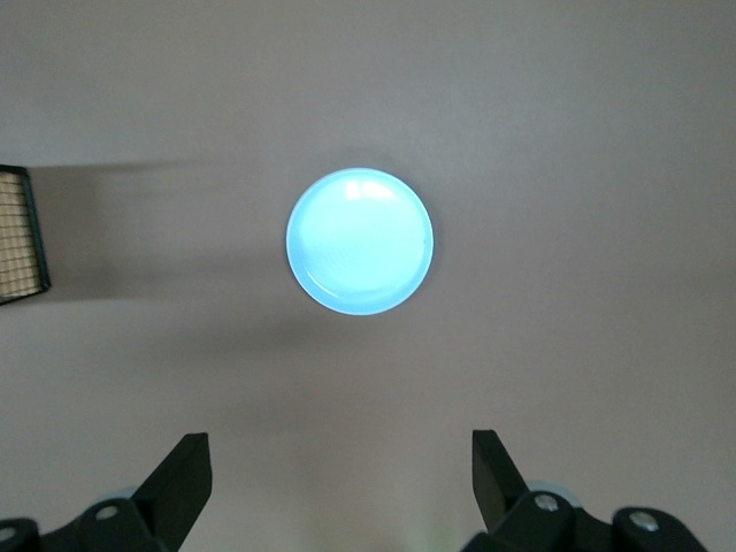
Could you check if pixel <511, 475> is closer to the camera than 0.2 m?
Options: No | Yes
Yes
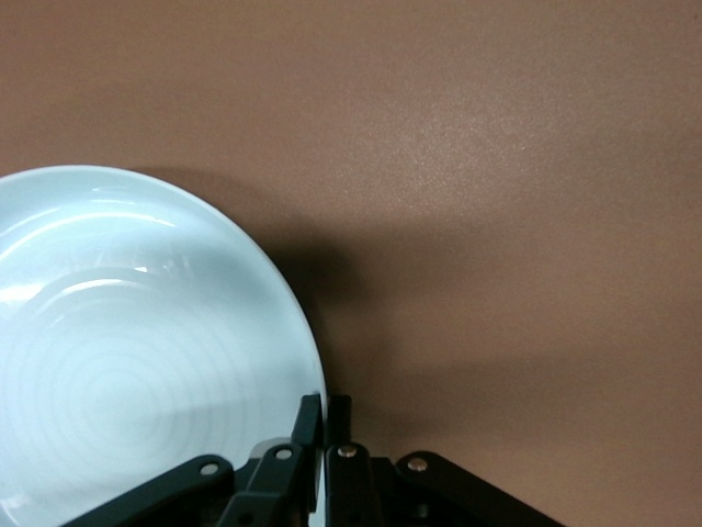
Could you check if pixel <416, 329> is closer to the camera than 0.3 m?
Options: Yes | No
Yes
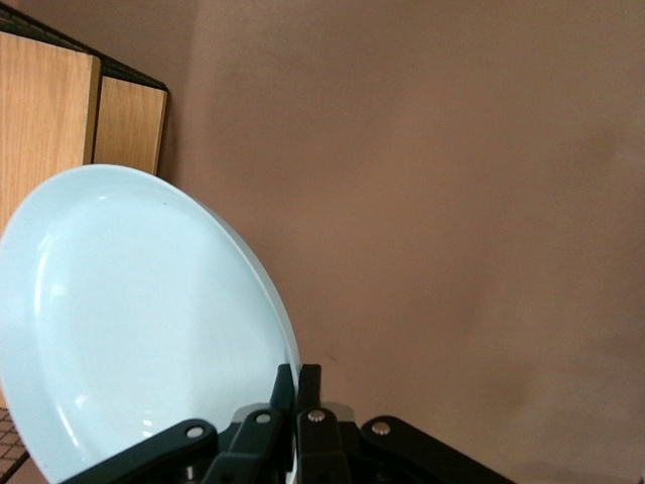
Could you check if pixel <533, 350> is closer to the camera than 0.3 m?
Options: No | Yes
No
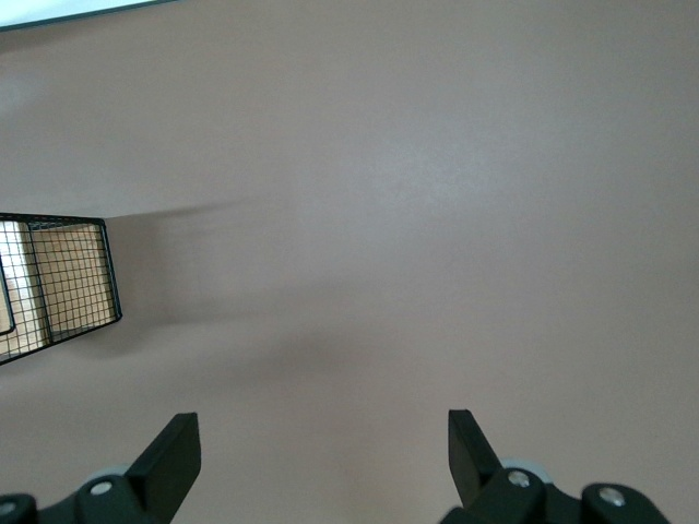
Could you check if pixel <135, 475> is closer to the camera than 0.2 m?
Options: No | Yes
Yes
